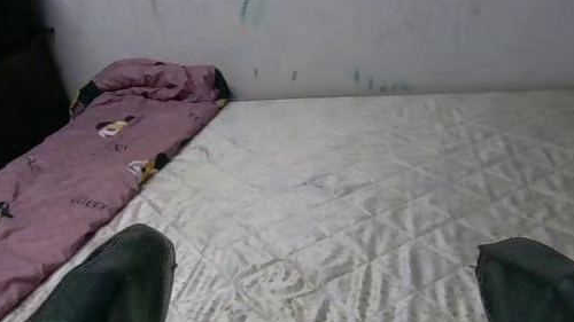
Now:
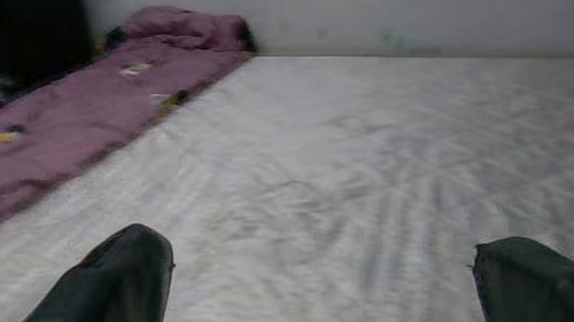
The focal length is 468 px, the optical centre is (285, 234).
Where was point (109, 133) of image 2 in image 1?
[92, 211]
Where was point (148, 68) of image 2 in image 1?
[124, 126]
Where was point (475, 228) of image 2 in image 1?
[454, 306]
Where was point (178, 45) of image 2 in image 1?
[153, 97]
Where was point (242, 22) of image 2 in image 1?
[215, 71]
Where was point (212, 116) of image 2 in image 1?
[193, 180]
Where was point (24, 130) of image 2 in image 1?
[7, 210]
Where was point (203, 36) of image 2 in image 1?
[177, 87]
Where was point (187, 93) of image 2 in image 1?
[166, 154]
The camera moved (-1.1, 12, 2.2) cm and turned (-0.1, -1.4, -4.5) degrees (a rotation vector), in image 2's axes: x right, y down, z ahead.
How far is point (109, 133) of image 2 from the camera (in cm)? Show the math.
Match in image 1: (92, 211)
Lens distortion: small
With the camera's turn undone = (92, 211) rotated by (0.1, 1.4, 4.5) degrees = (108, 196)
Shift in y = 196 - 133 = 63 px
Pixels from centre = 196 - 234 = -38 px
Depth = (focal length * move down - pixels from centre * move ahead) / shift = (468 * 12 - (-38) * 2.2) / 63 = (5616 - (-83.6)) / 63 = 5699.6 / 63 = 90.5 cm
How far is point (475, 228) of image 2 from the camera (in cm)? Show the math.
Match in image 1: (454, 306)
Lens distortion: small
With the camera's turn undone = (454, 306) rotated by (0.1, 1.4, 4.5) degrees = (461, 319)
Shift in y = 319 - 228 = 91 px
Pixels from centre = 319 - 234 = 85 px
Depth = (focal length * move down - pixels from centre * move ahead) / shift = (468 * 12 - 85 * 2.2) / 91 = (5616 - 187) / 91 = 5429 / 91 = 59.7 cm
